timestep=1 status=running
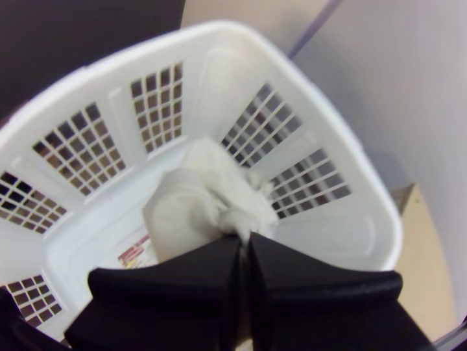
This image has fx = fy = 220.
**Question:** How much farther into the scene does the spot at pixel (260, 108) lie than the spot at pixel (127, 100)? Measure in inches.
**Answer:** By about 2.8 inches.

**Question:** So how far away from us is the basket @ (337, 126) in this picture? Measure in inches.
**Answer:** Close to 10.2 inches.

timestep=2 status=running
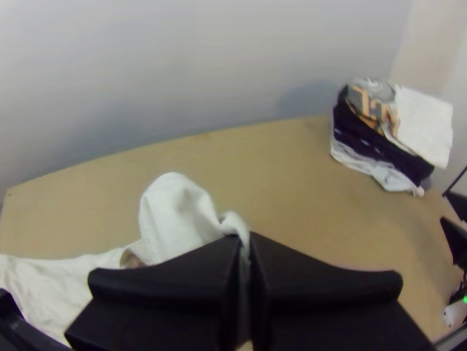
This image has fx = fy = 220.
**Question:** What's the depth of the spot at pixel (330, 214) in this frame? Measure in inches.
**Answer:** I'd estimate 16.4 inches.

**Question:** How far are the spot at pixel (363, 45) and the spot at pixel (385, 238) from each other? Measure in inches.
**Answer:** I get 28.1 inches.

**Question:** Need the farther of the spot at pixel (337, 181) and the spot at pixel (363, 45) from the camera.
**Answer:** It's the spot at pixel (363, 45).

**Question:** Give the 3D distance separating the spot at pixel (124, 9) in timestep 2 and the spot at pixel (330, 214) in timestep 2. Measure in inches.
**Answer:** ~24.9 inches

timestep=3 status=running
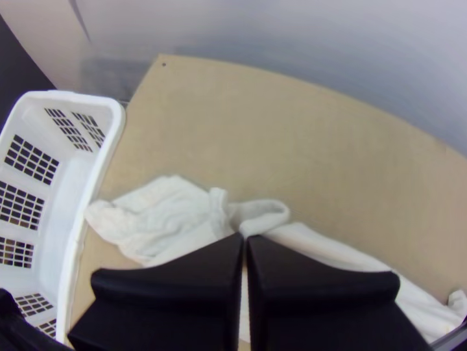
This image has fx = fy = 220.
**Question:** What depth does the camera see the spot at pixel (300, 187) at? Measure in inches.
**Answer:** Roughly 11.3 inches from the viewpoint.

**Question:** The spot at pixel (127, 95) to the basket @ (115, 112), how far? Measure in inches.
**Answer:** I get 21.2 inches.

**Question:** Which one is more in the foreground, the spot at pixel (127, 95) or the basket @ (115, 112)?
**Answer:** The basket @ (115, 112) is nearer.

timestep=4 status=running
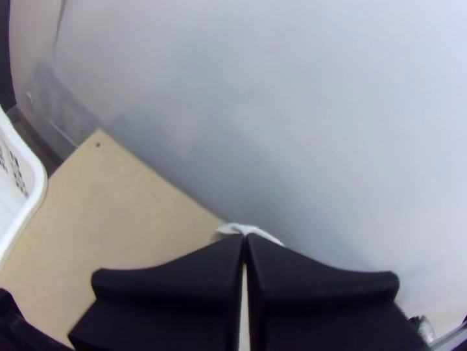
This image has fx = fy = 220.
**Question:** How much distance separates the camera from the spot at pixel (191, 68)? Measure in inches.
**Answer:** I'd estimate 14.0 inches.

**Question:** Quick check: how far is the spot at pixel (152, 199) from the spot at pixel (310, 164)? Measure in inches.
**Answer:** My estimate is 11.4 inches.

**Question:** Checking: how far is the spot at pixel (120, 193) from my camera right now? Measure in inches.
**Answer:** Looks like 12.8 inches.

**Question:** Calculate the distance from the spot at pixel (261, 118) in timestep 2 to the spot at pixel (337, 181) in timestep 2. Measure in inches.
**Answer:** Roughly 14.6 inches in a straight line.

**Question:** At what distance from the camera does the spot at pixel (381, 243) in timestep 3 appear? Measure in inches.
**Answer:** About 10.2 inches.

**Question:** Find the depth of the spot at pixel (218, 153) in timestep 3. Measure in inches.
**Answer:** The camera is 12.0 inches from the spot at pixel (218, 153) in timestep 3.

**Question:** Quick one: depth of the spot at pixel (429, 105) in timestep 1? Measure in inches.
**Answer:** Around 12.2 inches.

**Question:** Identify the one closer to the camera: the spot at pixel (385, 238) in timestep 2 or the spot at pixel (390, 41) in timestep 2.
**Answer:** I'd say the spot at pixel (385, 238) in timestep 2.

